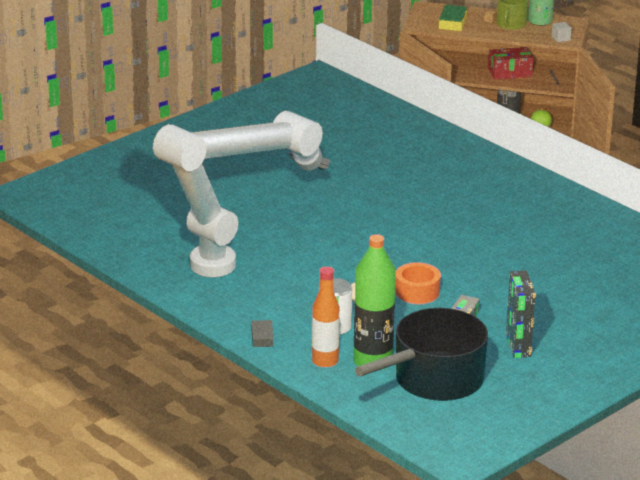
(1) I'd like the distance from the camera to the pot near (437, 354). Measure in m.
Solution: roughly 5.13 metres
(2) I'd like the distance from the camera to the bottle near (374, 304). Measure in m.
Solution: roughly 4.99 metres
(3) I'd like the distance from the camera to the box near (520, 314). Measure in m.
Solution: roughly 5.07 metres
